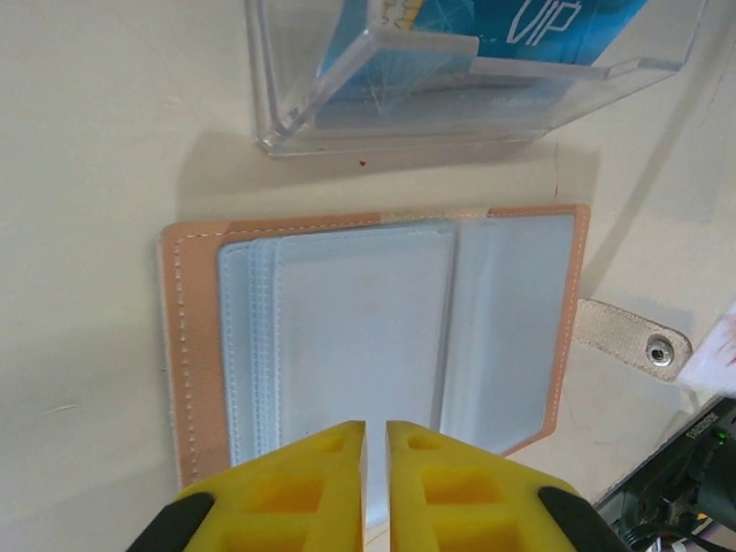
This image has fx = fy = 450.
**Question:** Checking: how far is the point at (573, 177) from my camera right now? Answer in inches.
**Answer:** Approximately 7.1 inches.

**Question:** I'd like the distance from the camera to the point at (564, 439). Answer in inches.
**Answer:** About 9.1 inches from the camera.

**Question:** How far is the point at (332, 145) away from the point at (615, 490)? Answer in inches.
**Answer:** Roughly 12.0 inches.

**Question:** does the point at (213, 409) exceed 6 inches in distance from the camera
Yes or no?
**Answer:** No

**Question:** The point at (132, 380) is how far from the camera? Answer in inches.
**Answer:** I'd estimate 4.1 inches.

